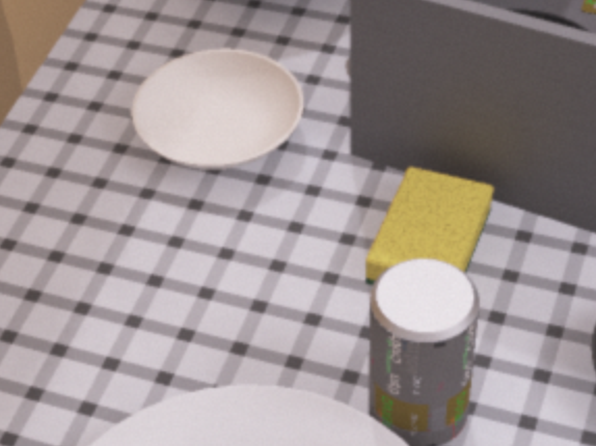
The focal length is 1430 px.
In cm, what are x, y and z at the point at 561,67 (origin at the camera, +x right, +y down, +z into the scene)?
(17.6, -10.4, 98.2)

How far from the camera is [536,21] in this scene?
975 mm

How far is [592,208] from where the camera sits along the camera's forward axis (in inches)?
41.61

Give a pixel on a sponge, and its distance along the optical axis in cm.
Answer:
[430,223], 104.8 cm

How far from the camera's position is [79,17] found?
1.27m

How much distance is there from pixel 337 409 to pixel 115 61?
42.8cm

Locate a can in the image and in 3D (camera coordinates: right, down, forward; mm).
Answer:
[422,351], at (75, 77, 865)

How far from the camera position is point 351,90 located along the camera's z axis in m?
1.09

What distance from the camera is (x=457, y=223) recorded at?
1.05 metres

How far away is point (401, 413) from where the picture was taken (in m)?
0.92

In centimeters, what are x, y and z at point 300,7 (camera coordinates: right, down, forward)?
(0.1, -18.9, 126.7)

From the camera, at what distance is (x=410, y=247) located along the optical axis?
3.386ft

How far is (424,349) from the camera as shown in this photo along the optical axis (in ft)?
2.83
